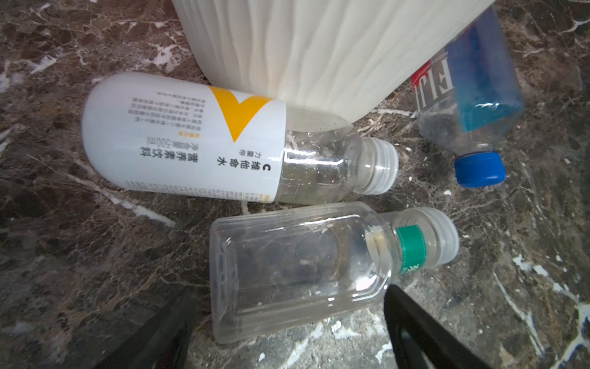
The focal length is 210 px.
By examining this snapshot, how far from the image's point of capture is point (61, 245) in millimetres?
142

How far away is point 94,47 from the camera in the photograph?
0.593 feet

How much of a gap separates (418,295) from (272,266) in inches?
5.75

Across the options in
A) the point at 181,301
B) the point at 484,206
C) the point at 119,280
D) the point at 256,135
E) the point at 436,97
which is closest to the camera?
the point at 181,301

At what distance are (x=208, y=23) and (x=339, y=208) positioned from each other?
4.85 inches

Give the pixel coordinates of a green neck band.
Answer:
(412,248)

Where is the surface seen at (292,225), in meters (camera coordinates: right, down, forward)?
(0.002, 0.025, 0.115)

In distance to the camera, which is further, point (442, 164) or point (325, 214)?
point (442, 164)

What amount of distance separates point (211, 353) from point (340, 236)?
0.117 meters

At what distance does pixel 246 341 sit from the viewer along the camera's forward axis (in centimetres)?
14.6

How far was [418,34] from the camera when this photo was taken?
97mm

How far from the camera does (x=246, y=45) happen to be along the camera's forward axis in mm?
112

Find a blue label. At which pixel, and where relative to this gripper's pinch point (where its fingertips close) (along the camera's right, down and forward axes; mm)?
(469, 96), offset (144, -111, 69)

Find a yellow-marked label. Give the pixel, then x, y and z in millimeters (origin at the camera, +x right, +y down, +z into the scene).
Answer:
(182,134), at (-54, -21, 106)

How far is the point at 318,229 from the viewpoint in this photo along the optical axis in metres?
0.116

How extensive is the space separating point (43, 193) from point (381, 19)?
23.4 centimetres

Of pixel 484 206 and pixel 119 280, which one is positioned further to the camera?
pixel 484 206

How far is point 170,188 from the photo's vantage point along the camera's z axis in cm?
12.0

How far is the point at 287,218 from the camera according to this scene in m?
0.117

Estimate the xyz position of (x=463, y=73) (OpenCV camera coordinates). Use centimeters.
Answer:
(14.3, -8.1, 17.0)
